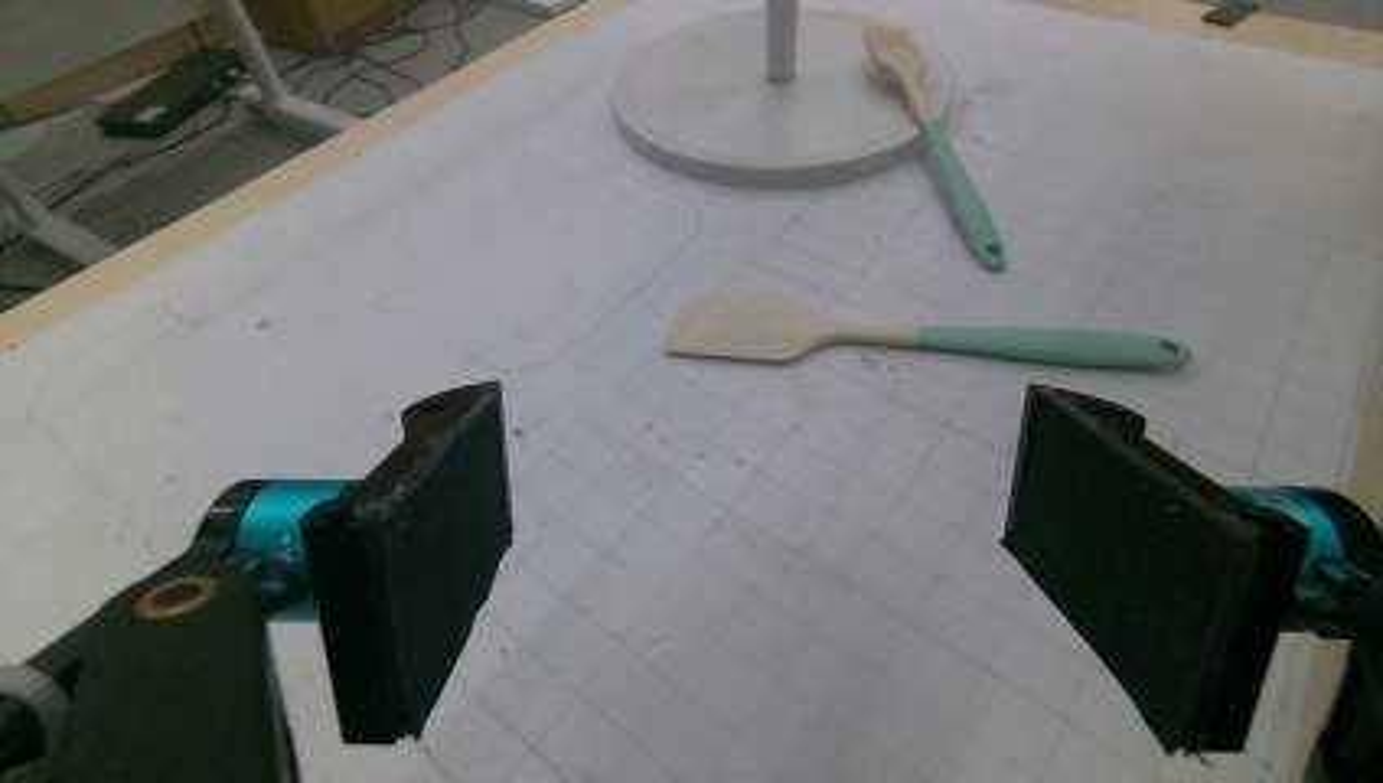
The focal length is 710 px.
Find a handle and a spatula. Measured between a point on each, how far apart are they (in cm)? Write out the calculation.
Handle: at (1055, 347), depth ≈ 28.2 cm
Spatula: at (732, 324), depth ≈ 31.3 cm
Gap across the image ≈ 12.8 cm
Depth gap = 31.3 - 28.2 = 3.1 cm
Distance = √(gap across the image² + depth gap²) = √(12.8² + 3.1²) = 13.2 cm
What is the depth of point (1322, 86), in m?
0.407
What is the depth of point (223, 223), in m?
0.398
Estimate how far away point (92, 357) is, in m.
0.331
